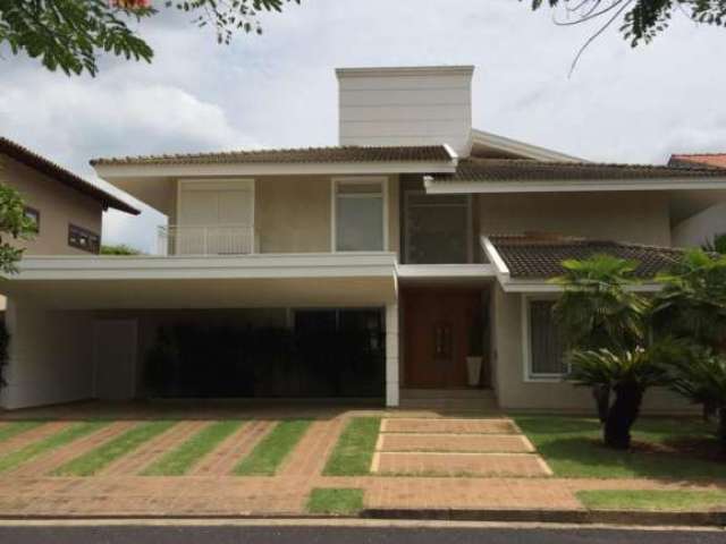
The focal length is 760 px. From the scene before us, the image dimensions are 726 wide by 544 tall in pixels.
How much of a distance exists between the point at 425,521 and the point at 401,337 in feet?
35.2

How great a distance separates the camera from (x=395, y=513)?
26.7ft

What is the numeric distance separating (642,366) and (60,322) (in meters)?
13.3

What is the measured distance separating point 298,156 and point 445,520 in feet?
38.0

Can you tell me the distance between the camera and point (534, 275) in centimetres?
1462

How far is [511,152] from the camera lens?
814 inches

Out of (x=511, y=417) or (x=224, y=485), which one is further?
(x=511, y=417)

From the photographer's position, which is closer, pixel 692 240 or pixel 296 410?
pixel 296 410

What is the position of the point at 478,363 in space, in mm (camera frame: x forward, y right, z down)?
(17906, 2723, 2159)

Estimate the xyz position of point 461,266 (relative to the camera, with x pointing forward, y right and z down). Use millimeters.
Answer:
(16359, 2120, -110)

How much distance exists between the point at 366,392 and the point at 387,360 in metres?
3.20

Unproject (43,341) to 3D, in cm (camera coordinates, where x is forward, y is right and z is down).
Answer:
(1725, -727, 159)

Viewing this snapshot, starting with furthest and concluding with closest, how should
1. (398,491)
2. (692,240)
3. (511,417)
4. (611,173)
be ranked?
(692,240), (611,173), (511,417), (398,491)

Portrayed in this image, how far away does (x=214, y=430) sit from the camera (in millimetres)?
13156

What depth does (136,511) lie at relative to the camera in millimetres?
8289

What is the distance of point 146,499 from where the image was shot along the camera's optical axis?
8.75 meters

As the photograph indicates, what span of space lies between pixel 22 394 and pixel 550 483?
11.9m

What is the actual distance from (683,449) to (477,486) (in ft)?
13.5

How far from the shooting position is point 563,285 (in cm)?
1279

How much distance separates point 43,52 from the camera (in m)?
4.56

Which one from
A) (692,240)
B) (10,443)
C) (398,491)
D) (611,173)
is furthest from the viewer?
(692,240)

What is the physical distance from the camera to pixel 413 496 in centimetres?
866

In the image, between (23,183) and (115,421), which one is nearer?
(115,421)
